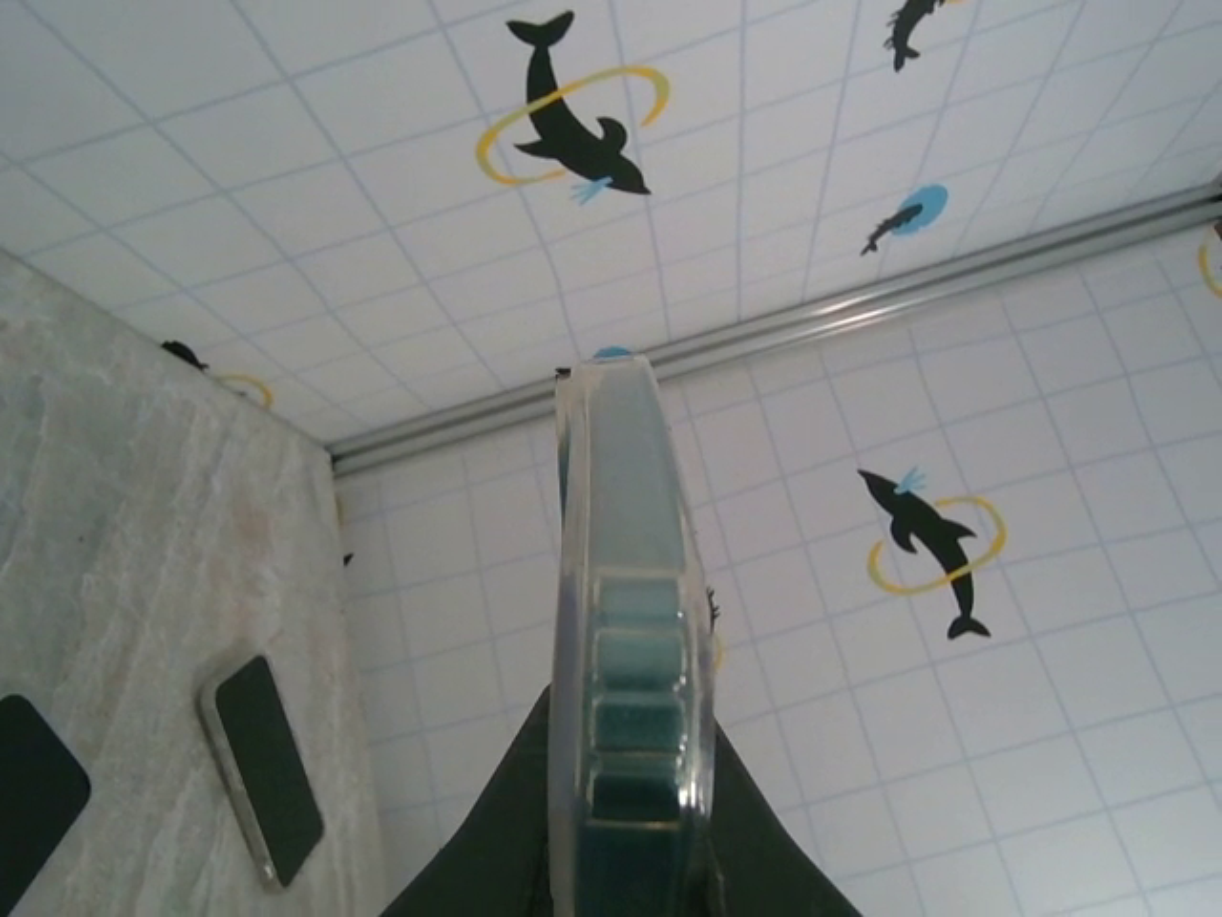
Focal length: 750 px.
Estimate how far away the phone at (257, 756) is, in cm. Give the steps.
Actual size ≈ 14.4 cm
Edges: (229, 675), (297, 872)
Size in pixels = √((297 - 229)² + (872 - 675)²) = 208 px
Distance = focal length · actual size / size in pixels = 750 · 14.4 / 208 = 51.9 cm
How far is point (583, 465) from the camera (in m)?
0.081
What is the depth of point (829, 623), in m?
0.715
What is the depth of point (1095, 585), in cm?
68.9
